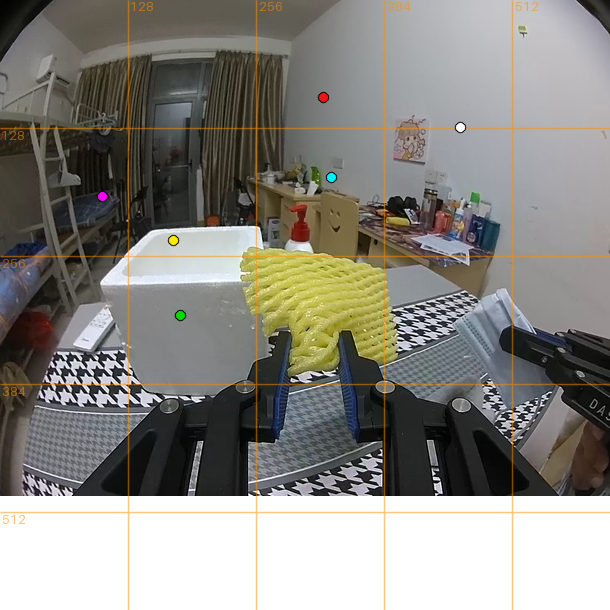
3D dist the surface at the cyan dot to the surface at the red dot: 0.97 m
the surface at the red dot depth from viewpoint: 2.46 m
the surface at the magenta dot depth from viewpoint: 2.51 m
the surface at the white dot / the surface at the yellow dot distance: 1.47 m
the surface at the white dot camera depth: 1.11 m
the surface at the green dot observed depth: 0.21 m
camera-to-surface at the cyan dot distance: 2.46 m
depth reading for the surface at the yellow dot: 0.34 m
